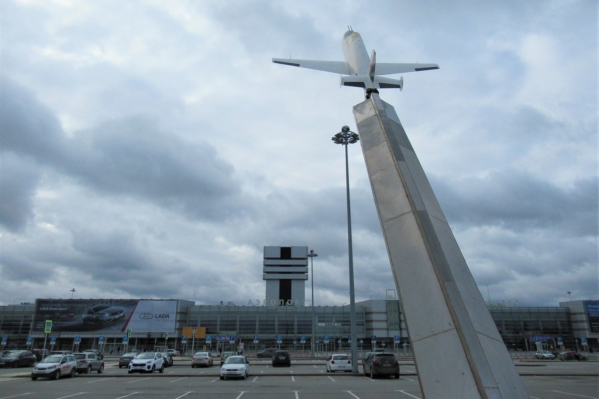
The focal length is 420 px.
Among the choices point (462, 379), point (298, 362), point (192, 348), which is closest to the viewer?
point (462, 379)

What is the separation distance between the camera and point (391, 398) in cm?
1603

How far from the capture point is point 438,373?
7441 millimetres

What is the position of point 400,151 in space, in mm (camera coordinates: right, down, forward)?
(2674, -1274, 11008)

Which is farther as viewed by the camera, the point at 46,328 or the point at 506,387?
the point at 46,328

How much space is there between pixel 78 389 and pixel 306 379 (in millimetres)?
12355

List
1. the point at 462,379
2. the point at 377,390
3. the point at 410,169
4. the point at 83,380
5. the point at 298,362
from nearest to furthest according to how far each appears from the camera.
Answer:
the point at 462,379 < the point at 410,169 < the point at 377,390 < the point at 83,380 < the point at 298,362

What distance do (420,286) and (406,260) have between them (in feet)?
2.20

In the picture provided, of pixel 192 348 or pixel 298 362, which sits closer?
pixel 298 362

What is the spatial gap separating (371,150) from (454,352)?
5.75m

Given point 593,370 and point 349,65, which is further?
point 593,370

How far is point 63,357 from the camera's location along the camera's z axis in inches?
1049

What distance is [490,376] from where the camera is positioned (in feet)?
23.6

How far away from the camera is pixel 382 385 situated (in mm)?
21203

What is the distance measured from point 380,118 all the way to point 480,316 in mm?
6174

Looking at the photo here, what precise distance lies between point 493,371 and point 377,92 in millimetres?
11526

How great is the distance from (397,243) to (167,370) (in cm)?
3230

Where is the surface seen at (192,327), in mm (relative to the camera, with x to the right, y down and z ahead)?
(-20213, 24171, 78562)

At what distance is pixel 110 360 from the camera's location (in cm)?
5822

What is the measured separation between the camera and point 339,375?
91.0 feet

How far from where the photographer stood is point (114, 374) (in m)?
29.2

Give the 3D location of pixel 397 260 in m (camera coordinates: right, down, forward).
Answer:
(2.11, 1.30, 8.95)

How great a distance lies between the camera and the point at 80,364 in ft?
98.3
